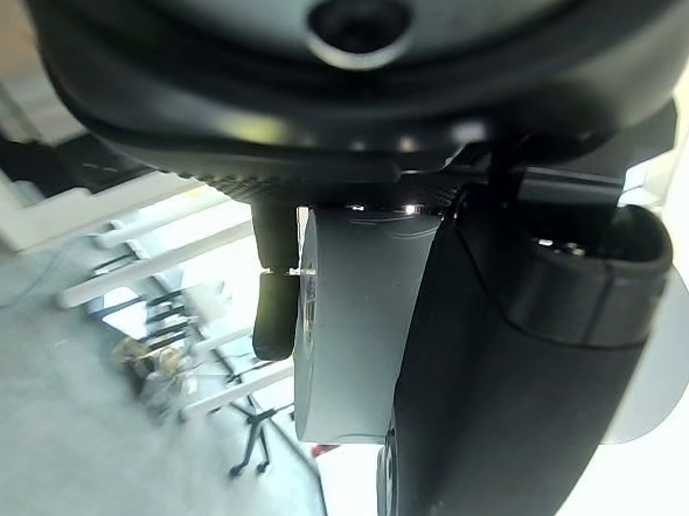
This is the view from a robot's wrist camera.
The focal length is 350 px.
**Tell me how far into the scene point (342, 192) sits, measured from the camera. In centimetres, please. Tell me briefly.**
The camera is separated from point (342, 192) by 8.9 centimetres.

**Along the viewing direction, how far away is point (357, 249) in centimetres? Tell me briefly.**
Point (357, 249) is at a depth of 9.1 centimetres.

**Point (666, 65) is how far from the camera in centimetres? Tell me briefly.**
Seen from the camera, point (666, 65) lies at a depth of 4.4 centimetres.

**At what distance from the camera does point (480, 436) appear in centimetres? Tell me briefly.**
Relative to the camera, point (480, 436) sits at a depth of 6.0 centimetres.

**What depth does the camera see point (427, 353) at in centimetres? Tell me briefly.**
The estimated depth of point (427, 353) from the camera is 6.9 centimetres.

